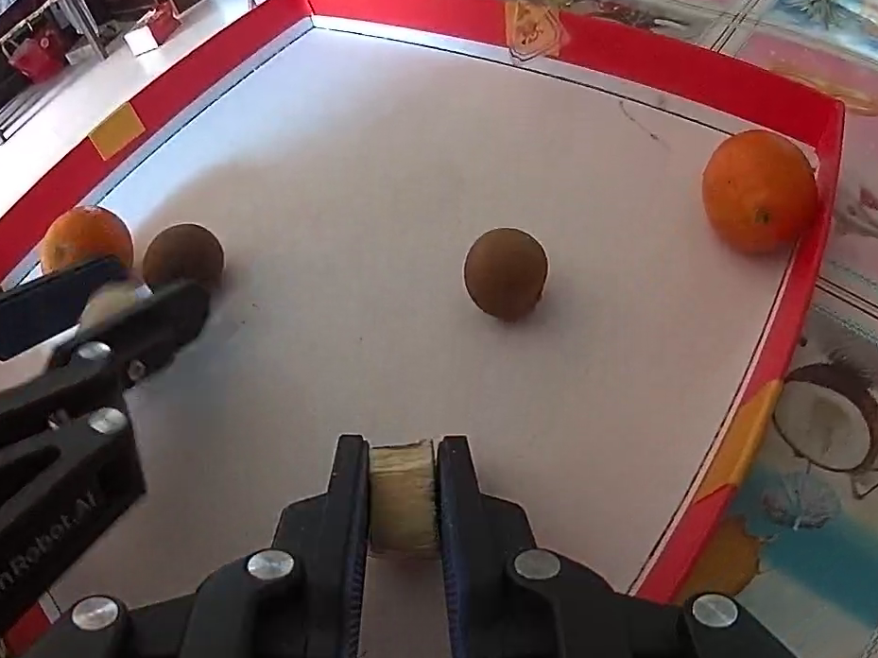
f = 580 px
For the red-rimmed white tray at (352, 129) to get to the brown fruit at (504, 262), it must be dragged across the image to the right.
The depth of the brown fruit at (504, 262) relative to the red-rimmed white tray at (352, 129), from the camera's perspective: closer.
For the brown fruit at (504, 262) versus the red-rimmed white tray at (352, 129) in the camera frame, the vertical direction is down.
